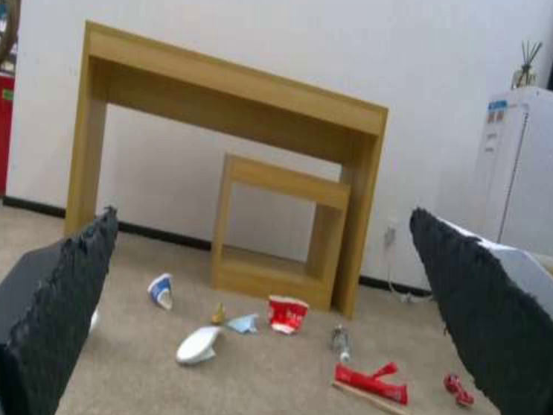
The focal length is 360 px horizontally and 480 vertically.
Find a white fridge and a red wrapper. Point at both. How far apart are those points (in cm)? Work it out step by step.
White fridge: at (532, 190), depth ≈ 175.2 cm
Red wrapper: at (289, 311), depth ≈ 137.6 cm
Offset in the image plane ≈ 132.3 cm
Depth offset = 175.2 - 137.6 = 37.6 cm
Straight-line distance = sqrt(offset in the image plane^2 + depth offset^2) = sqrt(132.3^2 + 37.6^2) = 137.5 cm
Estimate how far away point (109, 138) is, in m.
2.100
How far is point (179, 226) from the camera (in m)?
2.188
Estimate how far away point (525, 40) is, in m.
2.272
